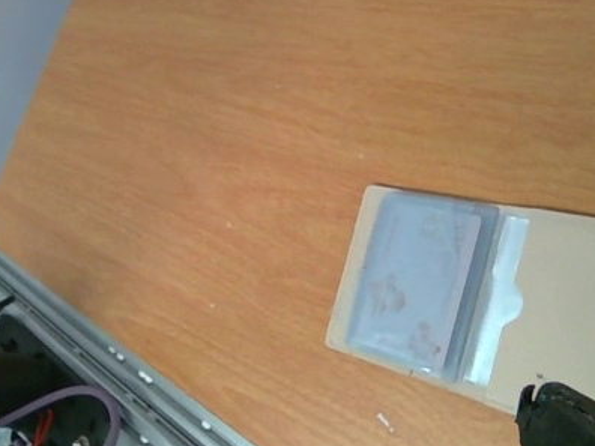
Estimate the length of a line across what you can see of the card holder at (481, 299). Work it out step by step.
Physical span ≈ 10.2 cm
Opposite edges: (490, 404), (519, 208)
Apparent span = √((519 − 490)² + (404 − 208)²) = 198 px
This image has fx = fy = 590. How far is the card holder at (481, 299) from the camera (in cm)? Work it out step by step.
Depth = focal length × physical span ÷ apparent span = 590 × 10.2 ÷ 198 = 30.4 cm
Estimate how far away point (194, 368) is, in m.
0.429
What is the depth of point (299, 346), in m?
0.380
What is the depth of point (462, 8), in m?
0.369
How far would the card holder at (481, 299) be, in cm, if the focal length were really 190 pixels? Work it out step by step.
Depth = focal length × physical span ÷ apparent span = 190 × 10.2 ÷ 198 = 9.8 cm
